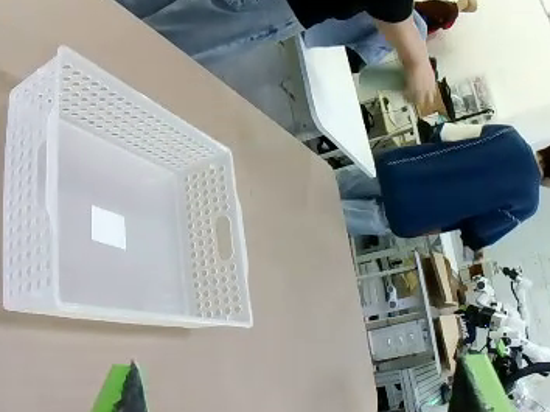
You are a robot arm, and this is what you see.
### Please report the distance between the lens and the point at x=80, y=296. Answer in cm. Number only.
47.6

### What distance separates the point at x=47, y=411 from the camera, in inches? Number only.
15.8

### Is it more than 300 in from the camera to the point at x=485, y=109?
no

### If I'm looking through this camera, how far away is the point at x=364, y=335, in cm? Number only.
120.2

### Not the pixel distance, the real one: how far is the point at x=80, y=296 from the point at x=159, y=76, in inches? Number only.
12.7

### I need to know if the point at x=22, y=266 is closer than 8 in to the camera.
no

